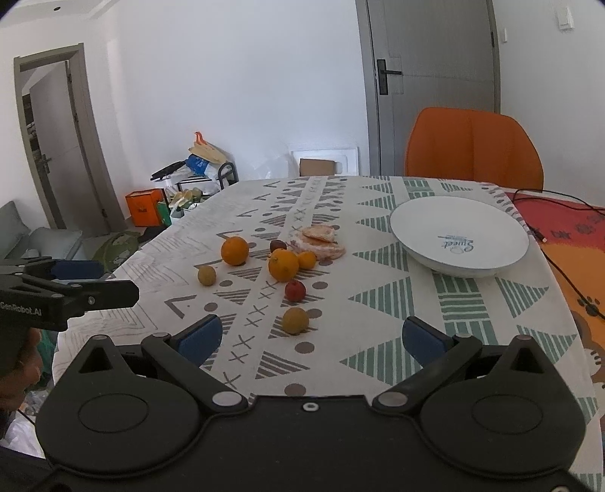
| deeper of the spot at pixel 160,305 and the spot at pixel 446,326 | spot at pixel 160,305 |
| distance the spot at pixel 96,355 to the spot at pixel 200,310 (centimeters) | 26.6 |
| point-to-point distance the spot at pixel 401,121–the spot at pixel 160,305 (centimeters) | 170.3 |
